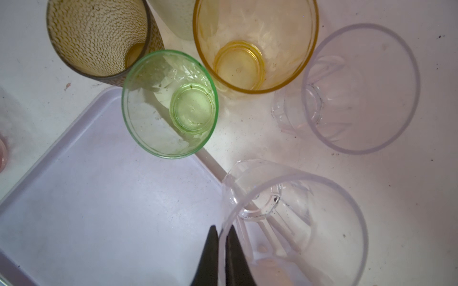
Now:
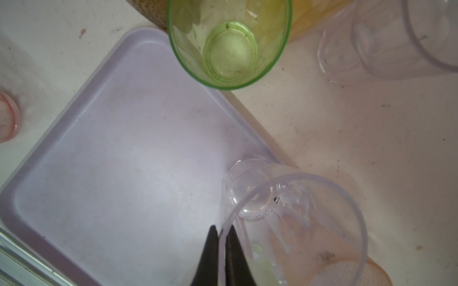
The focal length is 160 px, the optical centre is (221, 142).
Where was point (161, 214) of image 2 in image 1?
[129, 247]
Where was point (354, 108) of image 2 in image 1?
[307, 156]
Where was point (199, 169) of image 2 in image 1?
[166, 207]
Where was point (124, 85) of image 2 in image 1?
[101, 131]
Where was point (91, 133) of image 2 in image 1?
[69, 171]
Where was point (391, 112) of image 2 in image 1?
[340, 161]
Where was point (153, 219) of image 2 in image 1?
[122, 252]
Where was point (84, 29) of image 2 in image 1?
[69, 83]
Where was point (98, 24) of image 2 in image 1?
[81, 80]
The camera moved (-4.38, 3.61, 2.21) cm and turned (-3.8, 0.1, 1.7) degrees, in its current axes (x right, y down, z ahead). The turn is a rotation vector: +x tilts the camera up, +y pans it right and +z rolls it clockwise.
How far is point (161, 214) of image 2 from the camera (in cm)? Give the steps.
Match in image 1: (129, 247)
Lens distortion: small, but non-square pixels can throw off triangulation
Estimated depth ≈ 19.4 cm
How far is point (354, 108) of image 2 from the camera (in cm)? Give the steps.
Match in image 1: (307, 156)
Lens distortion: small
Without the rotation = (307, 156) rotated by (3.8, -0.1, -1.7) degrees = (307, 143)
Parallax in x = 307 − 354 = -47 px
Pixels from centre = 307 − 221 = 86 px
Depth = (focal length × move right − pixels from centre × move ahead) / parallax = (160 × (-4.38) − 86 × 2.21) / (-47) = (-700.8 − 190.06) / (-47) = -890.86 / (-47) = 19.0 cm
